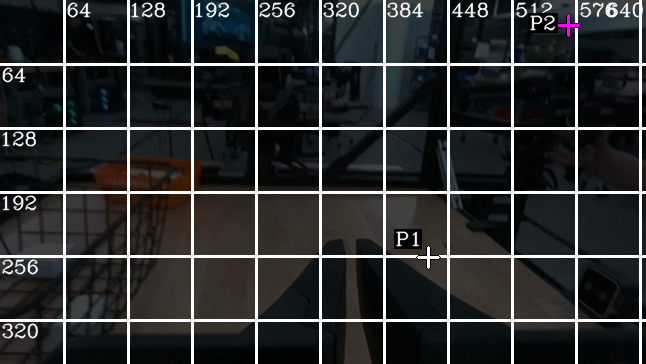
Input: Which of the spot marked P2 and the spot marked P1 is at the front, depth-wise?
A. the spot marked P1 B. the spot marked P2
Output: A. the spot marked P1
